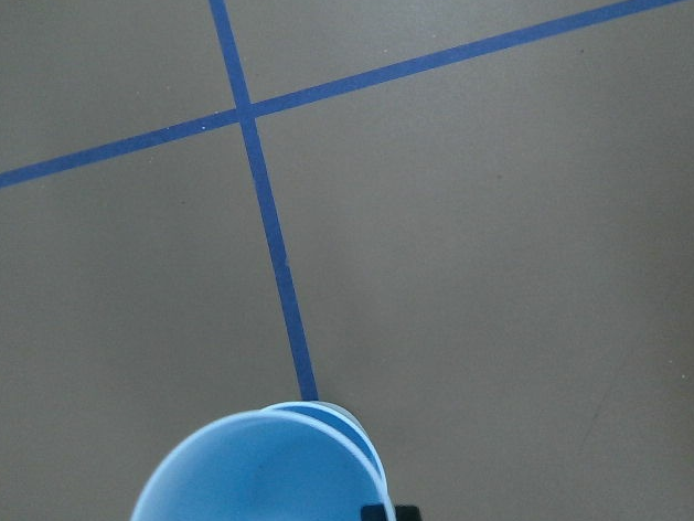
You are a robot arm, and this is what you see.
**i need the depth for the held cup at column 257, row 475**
21.7 centimetres.

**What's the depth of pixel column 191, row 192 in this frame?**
32.6 centimetres.

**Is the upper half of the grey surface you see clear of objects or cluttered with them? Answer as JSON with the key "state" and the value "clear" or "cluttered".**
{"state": "clear"}

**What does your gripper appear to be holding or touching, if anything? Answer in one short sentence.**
It appears to be holding a light blue, cup-like object.

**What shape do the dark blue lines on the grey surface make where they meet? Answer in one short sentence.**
They make a cross shape.

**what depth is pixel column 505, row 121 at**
31.9 centimetres.

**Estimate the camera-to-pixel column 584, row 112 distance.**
31.6 centimetres.

